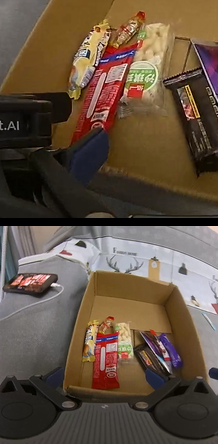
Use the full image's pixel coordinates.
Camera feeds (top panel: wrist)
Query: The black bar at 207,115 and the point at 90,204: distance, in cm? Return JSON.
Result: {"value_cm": 23.9}
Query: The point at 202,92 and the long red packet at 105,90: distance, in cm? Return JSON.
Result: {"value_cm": 10.6}
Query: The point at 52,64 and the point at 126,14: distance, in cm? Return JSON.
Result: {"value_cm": 13.8}
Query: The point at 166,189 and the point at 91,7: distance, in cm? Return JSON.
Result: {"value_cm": 27.7}
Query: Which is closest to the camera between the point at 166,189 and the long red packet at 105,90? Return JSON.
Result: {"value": "point at 166,189"}
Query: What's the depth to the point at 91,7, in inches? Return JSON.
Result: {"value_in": 15.3}
